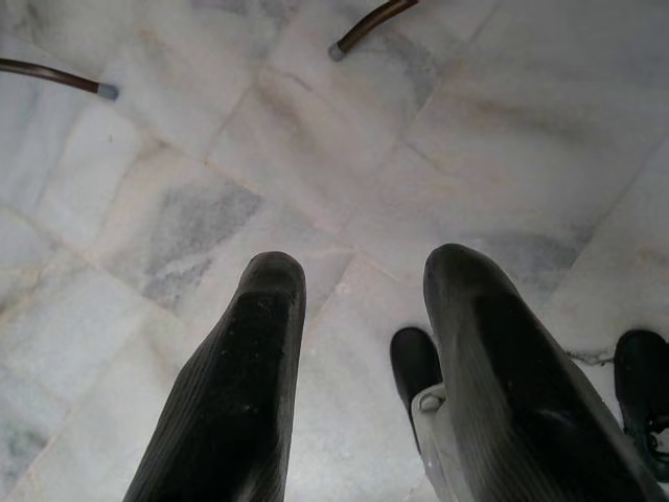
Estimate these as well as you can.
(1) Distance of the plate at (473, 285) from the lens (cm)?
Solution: I don't see a plate.
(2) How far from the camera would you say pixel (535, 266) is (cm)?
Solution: By my estimate, pixel (535, 266) is 63.3 centimetres from the camera.
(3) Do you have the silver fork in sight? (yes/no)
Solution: no
